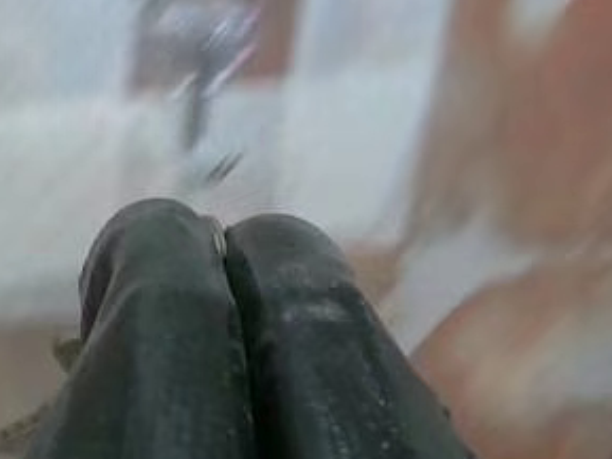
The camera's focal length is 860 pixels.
The point at column 206, row 70 — depth? Answer in a sentence. Answer: From the lens, the point at column 206, row 70 is about 14.0 centimeters away.
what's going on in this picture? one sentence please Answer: two dark, rubbery gripper fingers are pressed together in front of a blurry white and reddish-brown background, with a shiny greyish thing out of focus near the top.
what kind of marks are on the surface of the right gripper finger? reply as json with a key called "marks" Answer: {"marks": "pale scuffs and small light specks"}
Does the surface at column 181, row 240 or the surface at column 464, row 195 sit farther from the camera? Answer in a sentence. Answer: Ranking the surface at column 181, row 240 and the surface at column 464, row 195 by depth, the farther comes out as the surface at column 464, row 195.
